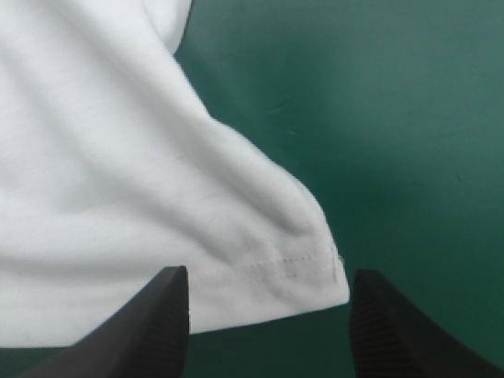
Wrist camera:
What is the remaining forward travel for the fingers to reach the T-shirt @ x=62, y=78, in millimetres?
47 millimetres

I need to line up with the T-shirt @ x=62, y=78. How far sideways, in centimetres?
Left by 6.7 centimetres

